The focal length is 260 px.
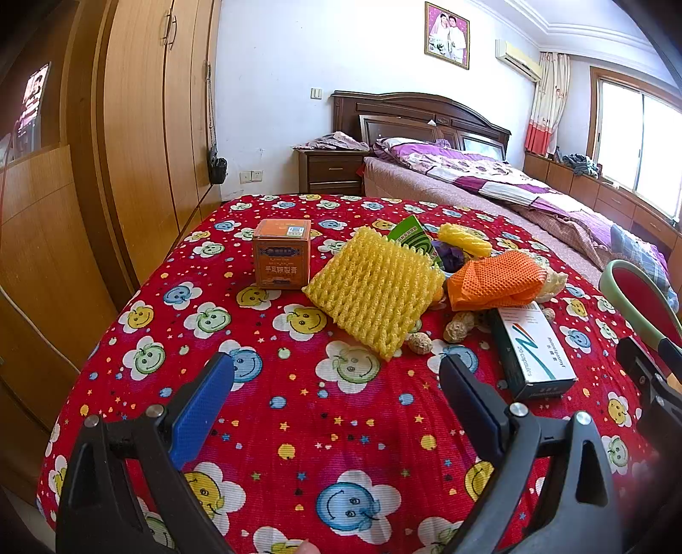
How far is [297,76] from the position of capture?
4.954ft

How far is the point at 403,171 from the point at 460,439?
4.960 feet

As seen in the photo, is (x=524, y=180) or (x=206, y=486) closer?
(x=206, y=486)

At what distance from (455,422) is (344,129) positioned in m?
2.138

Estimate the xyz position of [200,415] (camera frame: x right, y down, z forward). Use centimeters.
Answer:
(-4.9, 4.7, 7.5)

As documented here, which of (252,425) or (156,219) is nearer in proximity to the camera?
(252,425)

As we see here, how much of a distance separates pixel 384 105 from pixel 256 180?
3.982 ft

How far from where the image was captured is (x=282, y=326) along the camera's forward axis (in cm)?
18.4

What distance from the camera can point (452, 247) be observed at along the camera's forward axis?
243 millimetres

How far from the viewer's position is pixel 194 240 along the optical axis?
0.296m

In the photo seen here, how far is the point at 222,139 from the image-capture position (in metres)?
1.611

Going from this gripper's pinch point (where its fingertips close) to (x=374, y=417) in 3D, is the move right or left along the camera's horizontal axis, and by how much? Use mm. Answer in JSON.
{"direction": "right", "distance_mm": 20}

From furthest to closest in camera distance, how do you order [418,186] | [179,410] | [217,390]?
[418,186] → [217,390] → [179,410]

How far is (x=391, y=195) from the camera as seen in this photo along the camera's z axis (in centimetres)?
144.0

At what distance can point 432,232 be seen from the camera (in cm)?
34.2

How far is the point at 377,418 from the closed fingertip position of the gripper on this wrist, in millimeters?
44

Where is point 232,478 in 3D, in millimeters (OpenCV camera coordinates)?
(-51, 95, 92)

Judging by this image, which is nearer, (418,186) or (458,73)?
(418,186)

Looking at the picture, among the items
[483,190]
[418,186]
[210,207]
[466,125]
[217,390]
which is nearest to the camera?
[217,390]

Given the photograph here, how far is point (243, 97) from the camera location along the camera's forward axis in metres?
1.482

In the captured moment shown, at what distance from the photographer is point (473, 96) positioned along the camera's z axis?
1.915 metres

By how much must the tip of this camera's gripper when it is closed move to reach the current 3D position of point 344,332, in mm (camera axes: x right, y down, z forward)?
(5, 0, 50)

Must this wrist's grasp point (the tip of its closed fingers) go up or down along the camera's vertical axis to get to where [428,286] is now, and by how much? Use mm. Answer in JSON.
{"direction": "up", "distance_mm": 32}

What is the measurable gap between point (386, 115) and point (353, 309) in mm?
2207

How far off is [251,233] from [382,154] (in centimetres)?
167.7

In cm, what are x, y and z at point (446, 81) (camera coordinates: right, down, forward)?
(103.1, -190.2, 178.0)

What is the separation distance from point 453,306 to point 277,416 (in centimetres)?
13.8
